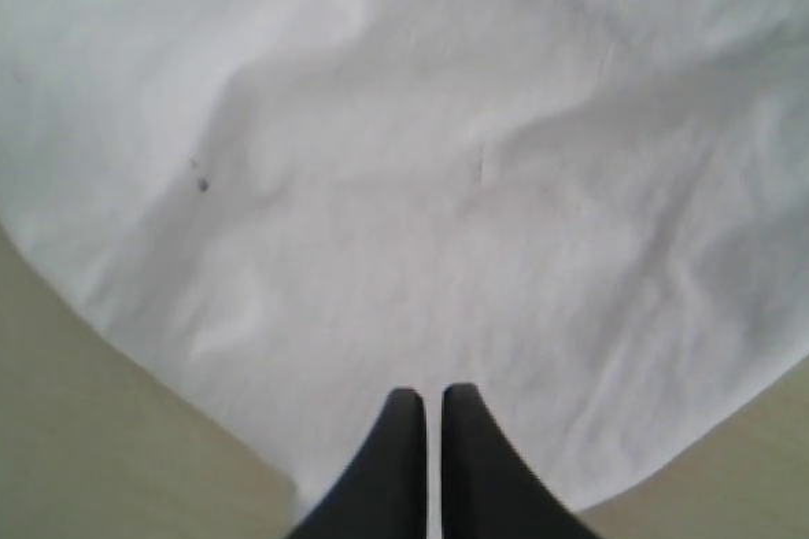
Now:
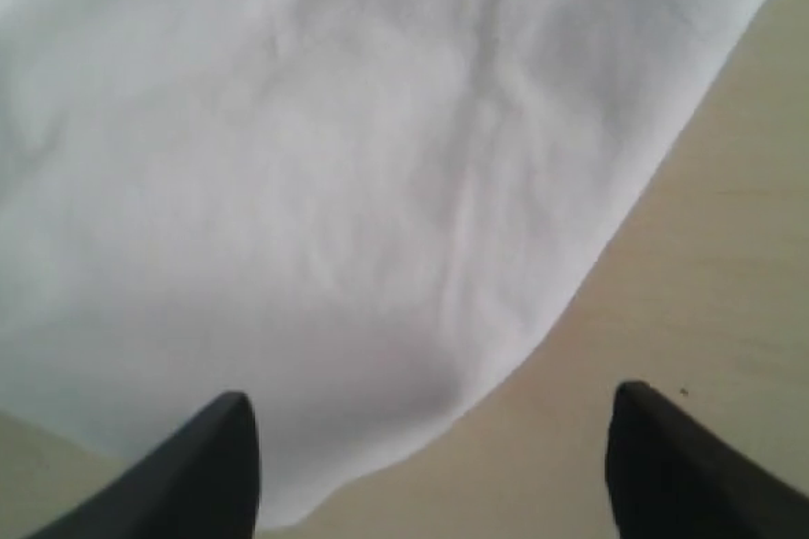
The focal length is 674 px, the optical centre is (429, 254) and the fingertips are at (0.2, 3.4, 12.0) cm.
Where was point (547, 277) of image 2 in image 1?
[664, 437]
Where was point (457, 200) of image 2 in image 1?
[608, 352]
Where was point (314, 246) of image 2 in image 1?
[476, 348]
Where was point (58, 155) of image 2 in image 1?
[279, 206]
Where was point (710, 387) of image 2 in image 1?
out of view
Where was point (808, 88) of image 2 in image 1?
out of view
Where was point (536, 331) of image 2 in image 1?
[639, 474]
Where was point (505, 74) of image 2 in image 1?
[673, 267]
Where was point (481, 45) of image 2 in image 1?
[657, 236]
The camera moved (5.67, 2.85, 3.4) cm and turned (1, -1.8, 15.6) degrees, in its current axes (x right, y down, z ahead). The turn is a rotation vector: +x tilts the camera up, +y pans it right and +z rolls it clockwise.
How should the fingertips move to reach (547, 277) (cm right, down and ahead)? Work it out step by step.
Same point in image 1: (664, 437)
Lens distortion: small
Without the rotation = (664, 437) rotated by (-1, 1.8, -15.6) degrees = (732, 378)
Parallax in x = 732 - 547 = 185 px
Pixels from centre = 732 - 429 = 303 px
Depth = (focal length * move right - pixels from centre * move ahead) / parallax = (674 * 5.67 - 303 * 3.4) / 185 = (3821.58 - 1030.2) / 185 = 2791.38 / 185 = 15.1 cm
Right of the camera = (x - centre x) * depth / focal length = (547 - 429) * 15.1 / 674 = 2.6 cm
Down from the camera = (y - centre y) * depth / focal length = (277 - 254) * 15.1 / 674 = 0.5 cm
Offset = (right, down, depth) - fingertips = (2.6, 0.5, 15.1) - (0.2, 3.4, 12.0) = (2.4, -2.9, 3.1) cm
If I closed now, would that point be between the fingertips? no
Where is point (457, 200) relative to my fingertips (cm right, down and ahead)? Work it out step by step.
Same point in image 1: (608, 352)
Lens distortion: small
Without the rotation = (608, 352) rotated by (-1, 1.8, -15.6) degrees = (653, 310)
Parallax in x = 653 - 457 = 196 px
Pixels from centre = 653 - 429 = 224 px
Depth = (focal length * move right - pixels from centre * move ahead) / parallax = (674 * 5.67 - 224 * 3.4) / 196 = (3821.58 - 761.6) / 196 = 3059.98 / 196 = 15.6 cm
Right of the camera = (x - centre x) * depth / focal length = (457 - 429) * 15.6 / 674 = 0.6 cm
Down from the camera = (y - centre y) * depth / focal length = (200 - 254) * 15.6 / 674 = -1.2 cm
Offset = (right, down, depth) - fingertips = (0.6, -1.2, 15.6) - (0.2, 3.4, 12.0) = (0.4, -4.6, 3.6) cm
If I closed now, would that point be between the fingertips? no
